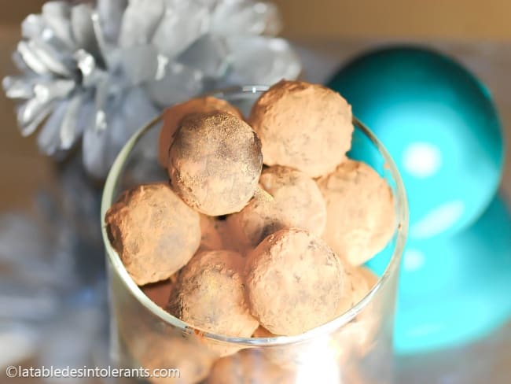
The span of the round chocolate ball at (x=215, y=163) from edge to edge is 26 mm.
The real-world width of the glass rim is close to 78 mm.
From the viewpoint of this photo, the round chocolate ball at (x=215, y=163) is 305 mm away.
The camera sees the glass rim at a depth of 298 mm.
Seen from the camera, the dusted chocolate ball at (x=357, y=211) lies at a depth of 327 mm.
The length of the dusted chocolate ball at (x=357, y=211) is about 28 mm.
A string stretched from the dusted chocolate ball at (x=357, y=211) to the round chocolate ball at (x=215, y=163) would measure 46 mm.
